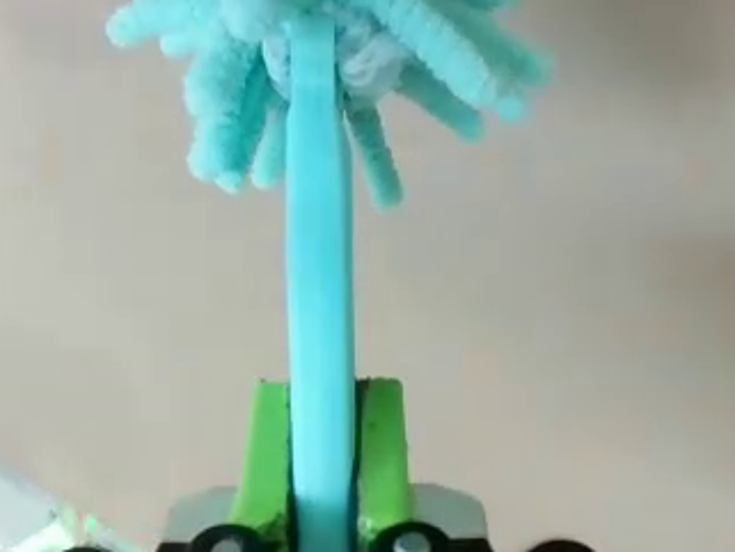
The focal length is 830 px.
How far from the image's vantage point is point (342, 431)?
129 mm

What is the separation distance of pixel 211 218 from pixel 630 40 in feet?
0.787

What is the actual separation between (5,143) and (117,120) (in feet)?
0.398

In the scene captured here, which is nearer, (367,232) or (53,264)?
(367,232)

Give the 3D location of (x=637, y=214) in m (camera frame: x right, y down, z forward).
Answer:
(0.110, -0.024, 0.324)

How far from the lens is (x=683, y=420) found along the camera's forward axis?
0.330 m

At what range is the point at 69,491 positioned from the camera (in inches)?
22.33

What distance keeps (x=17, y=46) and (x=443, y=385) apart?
14.10 inches

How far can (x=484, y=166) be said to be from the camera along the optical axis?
355 mm

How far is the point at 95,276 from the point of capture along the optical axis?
505 millimetres

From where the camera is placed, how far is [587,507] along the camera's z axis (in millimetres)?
361

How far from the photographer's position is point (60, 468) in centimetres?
56.9

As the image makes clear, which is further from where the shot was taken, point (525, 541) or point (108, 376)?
point (108, 376)

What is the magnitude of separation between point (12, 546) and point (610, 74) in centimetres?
71.7

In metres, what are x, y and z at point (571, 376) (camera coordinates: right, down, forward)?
(0.089, 0.044, 0.353)

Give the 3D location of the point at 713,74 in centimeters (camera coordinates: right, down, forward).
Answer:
(13.5, -7.6, 29.6)

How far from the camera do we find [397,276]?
38.9 cm

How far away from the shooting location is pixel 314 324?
0.130 metres

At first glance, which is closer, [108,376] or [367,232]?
[367,232]

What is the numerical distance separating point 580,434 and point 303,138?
0.262m

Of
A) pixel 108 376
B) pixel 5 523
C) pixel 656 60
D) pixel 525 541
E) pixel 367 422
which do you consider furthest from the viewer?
pixel 5 523

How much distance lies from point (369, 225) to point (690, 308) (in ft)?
0.501

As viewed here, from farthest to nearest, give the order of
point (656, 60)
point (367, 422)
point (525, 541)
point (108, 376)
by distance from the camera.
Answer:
point (108, 376), point (525, 541), point (656, 60), point (367, 422)
